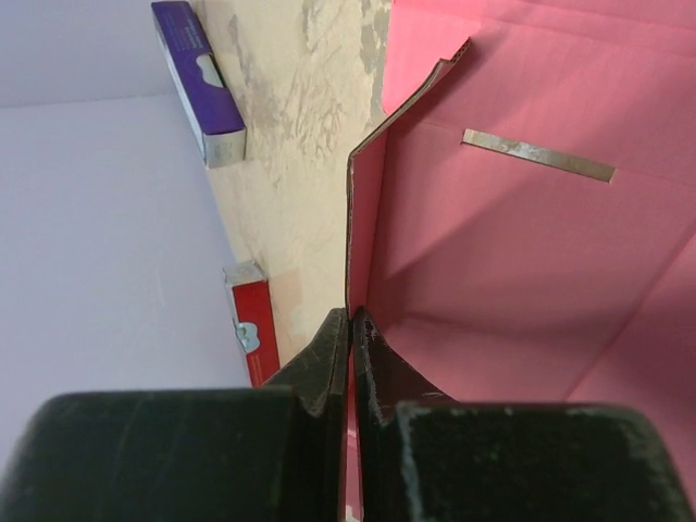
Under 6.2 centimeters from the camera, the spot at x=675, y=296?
no
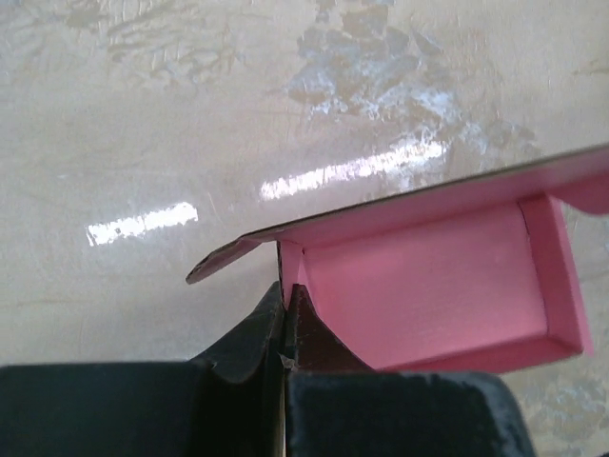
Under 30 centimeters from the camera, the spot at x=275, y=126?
yes
